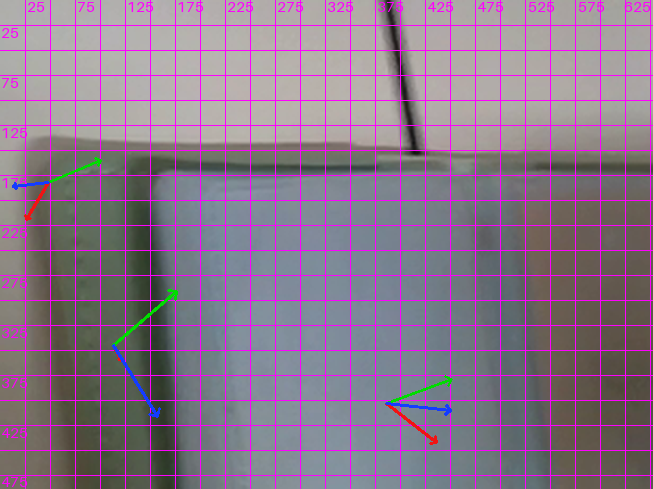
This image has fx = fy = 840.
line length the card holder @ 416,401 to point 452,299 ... 0.8 inches.
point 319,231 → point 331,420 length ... 1.2 inches.
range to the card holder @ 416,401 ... 5.7 inches.
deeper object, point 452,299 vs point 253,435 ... Point 452,299.
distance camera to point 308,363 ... 5.3 inches.
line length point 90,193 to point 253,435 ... 1.7 inches.
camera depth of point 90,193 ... 4.9 inches.
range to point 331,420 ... 5.3 inches.
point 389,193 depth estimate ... 5.9 inches.
